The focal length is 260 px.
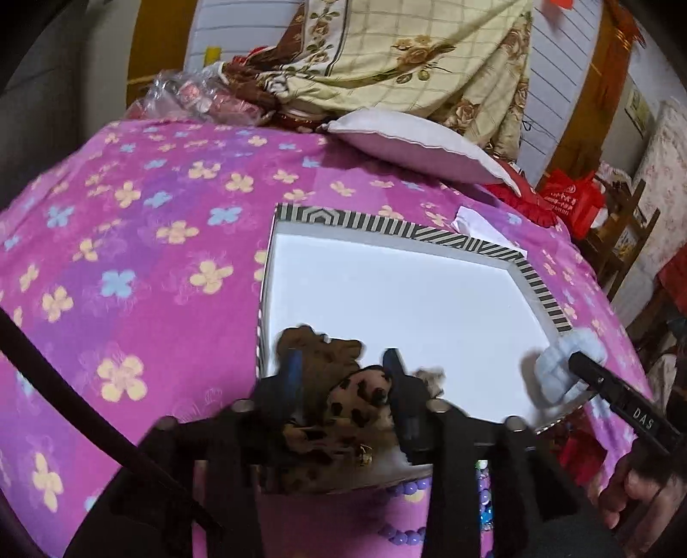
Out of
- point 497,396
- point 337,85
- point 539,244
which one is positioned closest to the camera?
point 497,396

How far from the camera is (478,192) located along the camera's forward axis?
54.9cm

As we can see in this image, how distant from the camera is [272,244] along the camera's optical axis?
0.761 ft

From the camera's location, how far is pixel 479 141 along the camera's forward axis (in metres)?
0.79

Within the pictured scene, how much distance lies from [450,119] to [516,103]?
324 millimetres

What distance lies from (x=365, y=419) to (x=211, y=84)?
908 mm

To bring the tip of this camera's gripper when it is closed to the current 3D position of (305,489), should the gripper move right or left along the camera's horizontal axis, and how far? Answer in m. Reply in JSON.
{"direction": "left", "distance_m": 0.020}

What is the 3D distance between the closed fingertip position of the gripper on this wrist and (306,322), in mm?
69

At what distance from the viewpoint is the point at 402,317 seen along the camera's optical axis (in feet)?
0.73

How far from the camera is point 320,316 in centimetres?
20.1

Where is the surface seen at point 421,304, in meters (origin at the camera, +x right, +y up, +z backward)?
(0.072, -0.015, -0.239)

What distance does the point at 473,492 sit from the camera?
42 millimetres

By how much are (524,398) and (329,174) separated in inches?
15.75

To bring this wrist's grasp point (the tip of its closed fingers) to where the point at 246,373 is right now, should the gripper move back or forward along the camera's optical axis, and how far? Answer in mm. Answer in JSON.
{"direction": "forward", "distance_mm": 25}

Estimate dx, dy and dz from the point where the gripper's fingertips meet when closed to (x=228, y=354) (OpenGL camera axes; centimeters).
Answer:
(-7.7, -1.0, -3.0)

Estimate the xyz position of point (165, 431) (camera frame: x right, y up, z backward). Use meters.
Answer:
(-0.057, -0.045, -0.060)

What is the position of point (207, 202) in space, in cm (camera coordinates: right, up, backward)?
(-16.0, 10.0, -26.8)

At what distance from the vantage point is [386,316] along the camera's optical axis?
217 millimetres

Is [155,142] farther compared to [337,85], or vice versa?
[337,85]

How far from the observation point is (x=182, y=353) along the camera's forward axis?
0.15 metres

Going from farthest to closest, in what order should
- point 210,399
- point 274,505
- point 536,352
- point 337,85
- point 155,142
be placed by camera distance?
point 337,85 > point 155,142 > point 536,352 > point 210,399 > point 274,505

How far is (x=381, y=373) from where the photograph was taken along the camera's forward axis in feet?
0.36

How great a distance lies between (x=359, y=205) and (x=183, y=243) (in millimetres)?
226

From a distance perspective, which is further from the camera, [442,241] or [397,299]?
[442,241]

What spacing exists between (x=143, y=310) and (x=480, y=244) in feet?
1.19

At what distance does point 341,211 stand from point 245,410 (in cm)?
20.9

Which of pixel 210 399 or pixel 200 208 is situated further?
pixel 200 208
